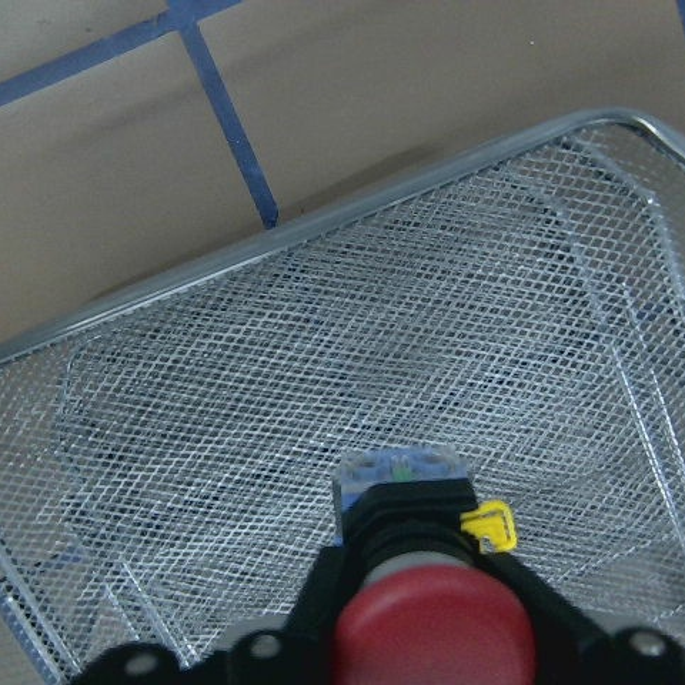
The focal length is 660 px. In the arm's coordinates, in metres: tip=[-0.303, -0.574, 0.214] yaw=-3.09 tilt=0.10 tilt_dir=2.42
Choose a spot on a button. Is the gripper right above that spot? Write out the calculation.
Button: at (434, 628)
Spot straight below the gripper: (415, 581)
Offset right in the image ~ -0.001 m
Offset up in the image ~ 0.010 m (measured in the arm's xy plane; from this camera angle, the point appears below the landing spot)
Image right, in the arm's axes = (cos(yaw), sin(yaw)) = (cos(-3.09), sin(-3.09)) = (-0.999, -0.052)
Image up, in the arm's axes = (-sin(yaw), cos(yaw)) = (0.052, -0.999)
Move = offset right * image right + offset up * image up = -0.001 * (-0.999, -0.052) + 0.010 * (0.052, -0.999) = (0.002, -0.010) m
New position = tip + move = (-0.303, -0.574) + (0.002, -0.010) = (-0.301, -0.584) m
Length of the move = sqrt(0.002**2 + (-0.010)**2) = 0.010 m
Lined up (within 0.02 m)? 0.010 < 0.02, so yes
